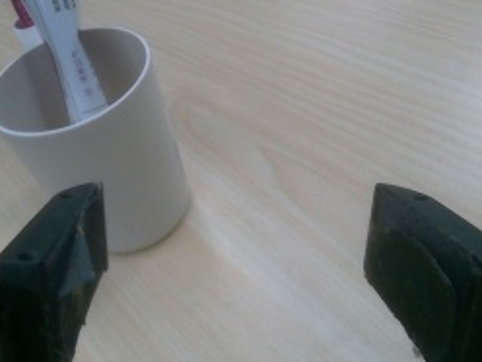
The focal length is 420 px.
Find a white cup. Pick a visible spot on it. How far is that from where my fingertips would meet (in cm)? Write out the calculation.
Where the fingertips would meet: at (230, 205), depth ≈ 11.2 cm
White cup: at (113, 150), depth ≈ 17.8 cm
Forward = object depth - fingertip depth = 17.8 - 11.2 = 6.6 cm
Right of the fingertips ≈ -4.4 cm
Down from the fingertips ≈ -1.9 cm
Total distance = sqrt(forward^2 + right^2 + down^2) = sqrt(6.6^2 + (-4.4)^2 + (-1.9)^2) = 8.2 cm
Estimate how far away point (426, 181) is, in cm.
23.0
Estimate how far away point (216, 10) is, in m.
0.39
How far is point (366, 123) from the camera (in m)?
0.27
